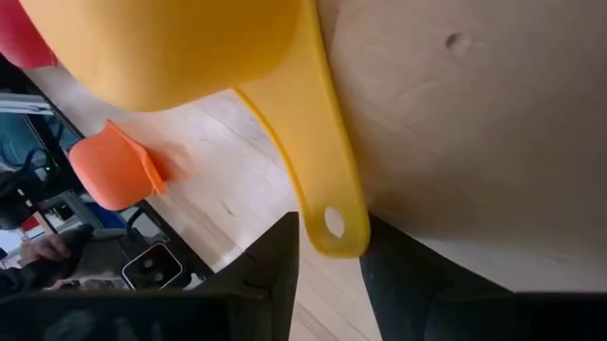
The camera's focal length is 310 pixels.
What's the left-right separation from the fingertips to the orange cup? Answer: Left by 6.1 in
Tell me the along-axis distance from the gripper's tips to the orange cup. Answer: Approximately 4.8 in
